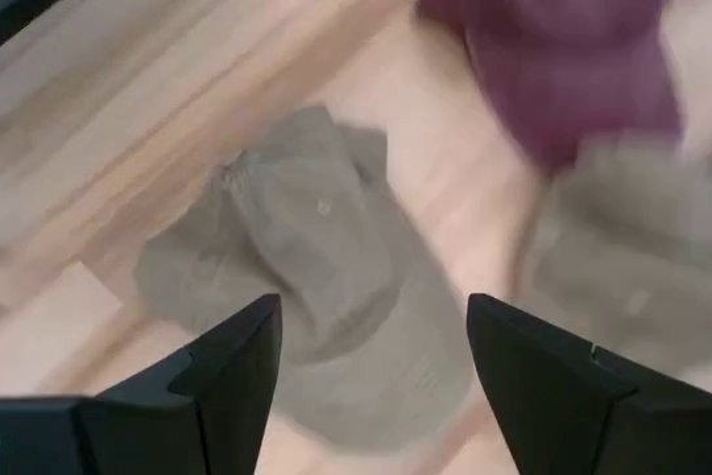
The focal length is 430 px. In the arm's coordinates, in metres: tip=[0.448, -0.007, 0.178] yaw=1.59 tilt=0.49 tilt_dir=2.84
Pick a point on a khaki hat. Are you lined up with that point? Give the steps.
Khaki hat: at (311, 265)
Going straight down, the gripper lands at: (320, 302)
Error right in the image ≈ -0.005 m
Error up in the image ≈ 0.020 m
Image right, in the arm's axes = (cos(yaw), sin(yaw)) = (cos(1.59), sin(1.59)) = (-0.019, 1.000)
Image up, in the arm's axes = (-sin(yaw), cos(yaw)) = (-1.000, -0.019)
Move = error right × image right + error up × image up = -0.005 × (-0.019, 1.000) + 0.020 × (-1.000, -0.019) = (-0.020, -0.005) m
New position = tip + move = (0.448, -0.007) + (-0.020, -0.005) = (0.428, -0.012) m
Distance to move = √((-0.020)² + (-0.005)²) = 0.021 m
Lined up (within 0.02 m)? 0.021 ≥ 0.02, so no
